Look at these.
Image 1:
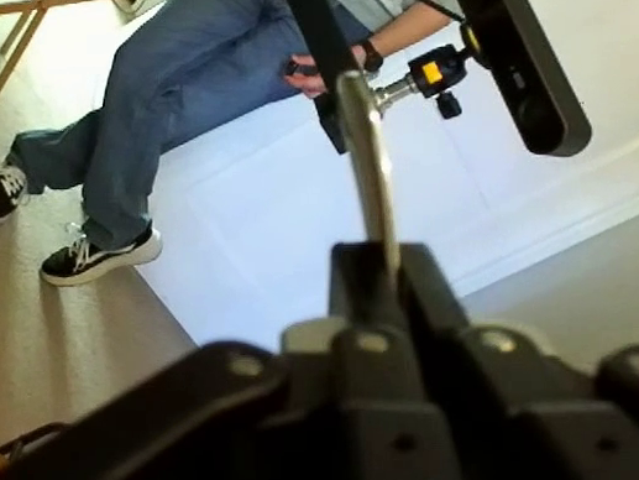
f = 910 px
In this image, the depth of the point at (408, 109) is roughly 2.4 m.
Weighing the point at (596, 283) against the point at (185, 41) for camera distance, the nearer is the point at (185, 41).
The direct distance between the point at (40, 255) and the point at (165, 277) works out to 0.6 m.
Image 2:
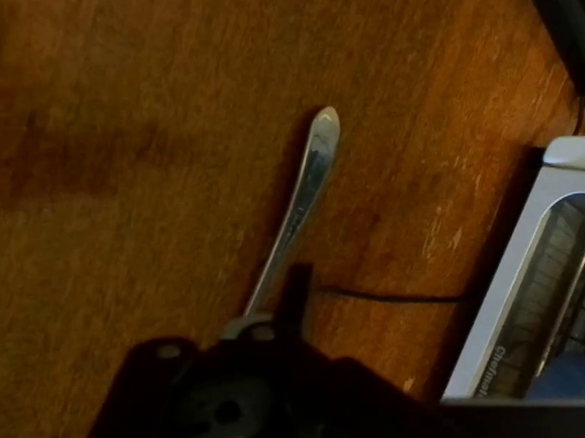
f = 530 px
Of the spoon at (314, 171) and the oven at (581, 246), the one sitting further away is the oven.
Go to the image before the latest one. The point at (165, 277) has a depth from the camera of 2.7 m.
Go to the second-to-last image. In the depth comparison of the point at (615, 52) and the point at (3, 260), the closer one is the point at (3, 260).
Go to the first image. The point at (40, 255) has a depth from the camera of 2.2 m.
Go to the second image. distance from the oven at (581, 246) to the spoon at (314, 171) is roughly 0.2 m
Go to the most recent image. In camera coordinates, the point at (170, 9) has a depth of 0.2 m.
